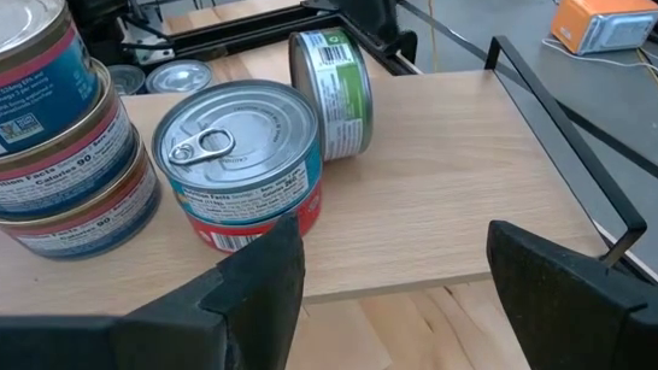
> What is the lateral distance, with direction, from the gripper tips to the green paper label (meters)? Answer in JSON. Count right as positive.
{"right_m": -0.028}
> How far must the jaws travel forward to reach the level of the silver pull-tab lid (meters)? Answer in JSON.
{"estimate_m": 0.086}
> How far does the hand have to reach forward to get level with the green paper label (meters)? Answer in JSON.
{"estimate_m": 0.131}
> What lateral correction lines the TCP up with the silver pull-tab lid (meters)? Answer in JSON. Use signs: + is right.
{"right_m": -0.070}
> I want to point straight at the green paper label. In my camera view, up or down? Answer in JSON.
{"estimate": "up"}
